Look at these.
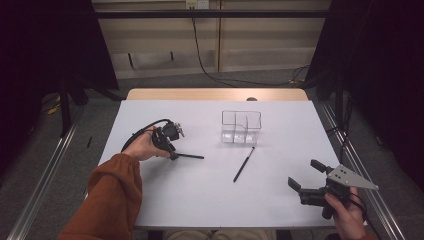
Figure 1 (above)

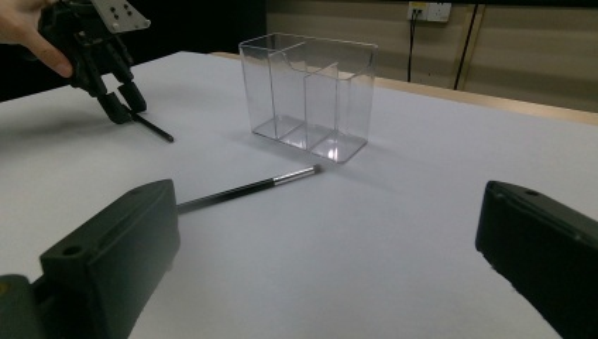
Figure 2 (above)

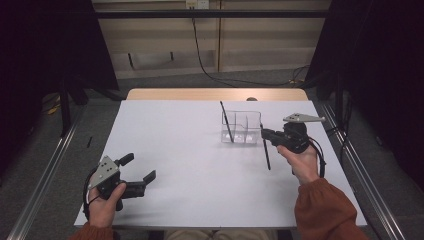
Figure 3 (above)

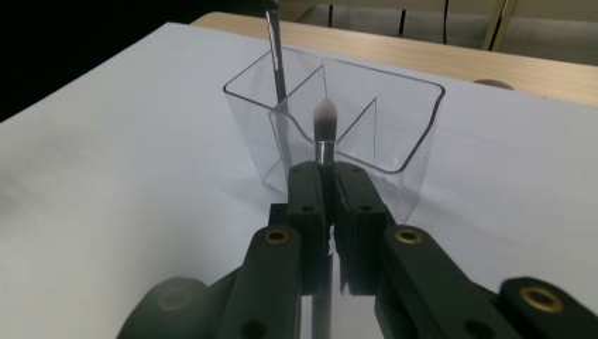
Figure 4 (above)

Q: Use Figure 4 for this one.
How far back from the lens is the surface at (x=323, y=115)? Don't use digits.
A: nine centimetres
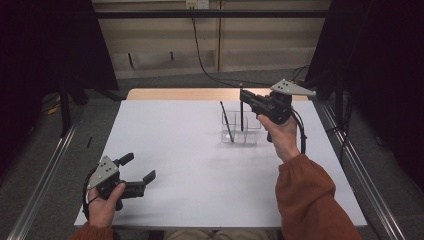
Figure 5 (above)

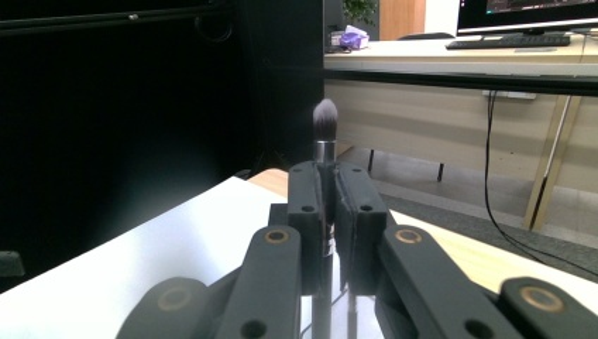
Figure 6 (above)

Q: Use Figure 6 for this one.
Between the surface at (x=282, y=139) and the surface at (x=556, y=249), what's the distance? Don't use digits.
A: one hundred twenty-two centimetres
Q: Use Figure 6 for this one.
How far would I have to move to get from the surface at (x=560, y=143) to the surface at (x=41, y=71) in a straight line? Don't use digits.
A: one hundred seventy-five centimetres
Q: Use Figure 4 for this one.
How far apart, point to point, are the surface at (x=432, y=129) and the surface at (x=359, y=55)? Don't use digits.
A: twenty-nine centimetres
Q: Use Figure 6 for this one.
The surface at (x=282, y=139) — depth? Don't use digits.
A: one hundred forty-six centimetres
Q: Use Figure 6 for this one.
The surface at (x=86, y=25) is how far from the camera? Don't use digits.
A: ninety-six centimetres
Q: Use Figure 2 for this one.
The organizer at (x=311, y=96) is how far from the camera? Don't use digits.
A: twenty-eight centimetres
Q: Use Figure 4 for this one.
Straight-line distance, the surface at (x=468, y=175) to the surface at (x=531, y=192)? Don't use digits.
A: four centimetres
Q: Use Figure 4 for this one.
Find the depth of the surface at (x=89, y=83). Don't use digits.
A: forty-six centimetres
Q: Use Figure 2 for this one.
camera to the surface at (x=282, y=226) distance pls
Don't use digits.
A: twenty-three centimetres
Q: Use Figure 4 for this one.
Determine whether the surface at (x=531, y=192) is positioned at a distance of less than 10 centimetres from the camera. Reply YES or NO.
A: NO
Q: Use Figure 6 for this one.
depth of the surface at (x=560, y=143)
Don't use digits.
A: one hundred eleven centimetres
